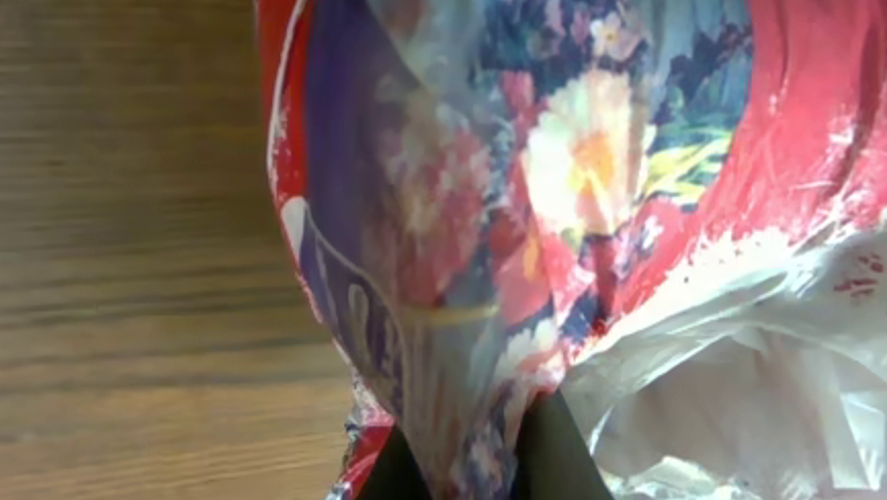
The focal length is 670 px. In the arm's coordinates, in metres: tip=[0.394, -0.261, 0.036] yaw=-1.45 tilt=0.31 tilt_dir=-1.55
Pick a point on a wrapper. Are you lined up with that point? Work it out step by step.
Wrapper: pixel (613, 183)
Going straight down, the gripper lands at: (423, 239)
Gap right in the picture ≈ 0.011 m
Gap up in the picture ≈ 0.040 m
Picture right, in the arm's axes = (cos(yaw), sin(yaw)) = (cos(-1.45), sin(-1.45)) = (0.121, -0.993)
Picture up, in the arm's axes = (-sin(yaw), cos(yaw)) = (0.993, 0.121)
Move = gap right × picture right + gap up × picture up = 0.011 × (0.121, -0.993) + 0.040 × (0.993, 0.121) = (0.041, -0.006) m
Target = tip + move = (0.394, -0.261) + (0.041, -0.006) = (0.435, -0.267) m
Length of the move = √(0.041² + (-0.006)²) = 0.041 m
Lined up (within 0.02 m)? 0.041 ≥ 0.02, so no
